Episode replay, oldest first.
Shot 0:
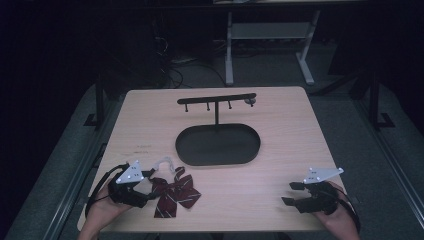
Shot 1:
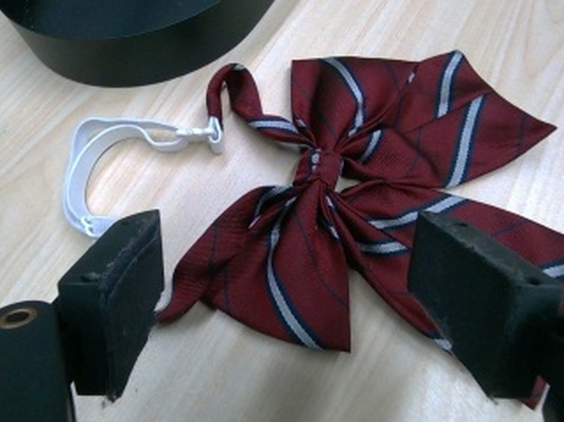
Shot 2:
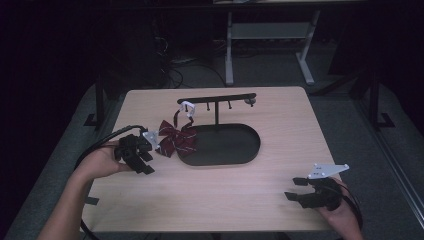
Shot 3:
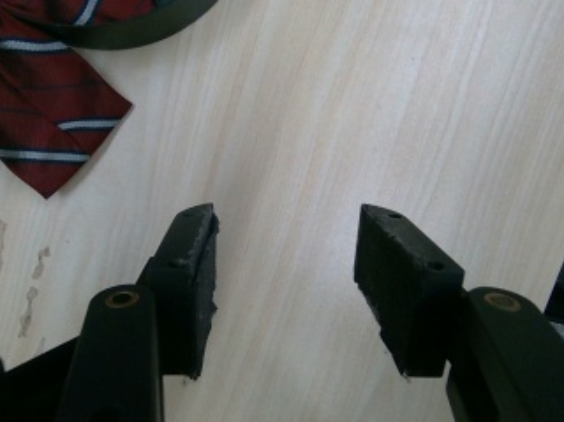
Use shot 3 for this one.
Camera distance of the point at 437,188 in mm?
In camera coordinates, the point at 437,188 has a depth of 202 mm.
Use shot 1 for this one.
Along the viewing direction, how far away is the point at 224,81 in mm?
Looking through the camera, the point at 224,81 is about 181 mm away.
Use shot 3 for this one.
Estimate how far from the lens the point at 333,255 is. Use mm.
The point at 333,255 is at a depth of 201 mm.
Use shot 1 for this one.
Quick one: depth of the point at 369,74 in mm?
The point at 369,74 has a depth from the camera of 171 mm.
